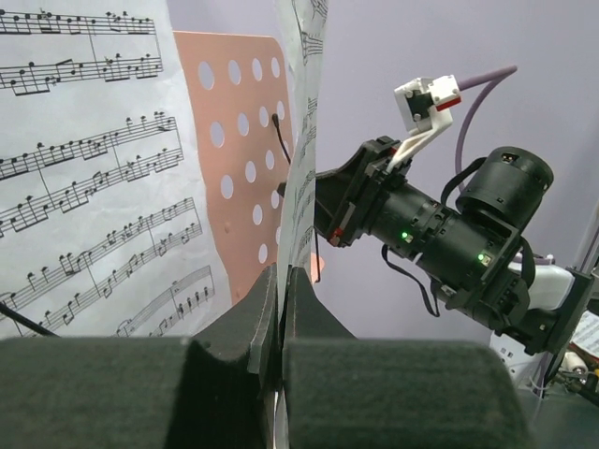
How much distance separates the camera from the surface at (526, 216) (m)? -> In this image, the depth of the surface at (526, 216) is roughly 0.309 metres.
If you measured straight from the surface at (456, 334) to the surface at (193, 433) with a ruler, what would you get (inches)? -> From the surface at (456, 334) to the surface at (193, 433) it is 37.1 inches.
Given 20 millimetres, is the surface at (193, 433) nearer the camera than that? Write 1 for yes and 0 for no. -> 0
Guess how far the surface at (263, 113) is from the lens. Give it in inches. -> From the viewpoint of this photo, the surface at (263, 113) is 14.0 inches away.
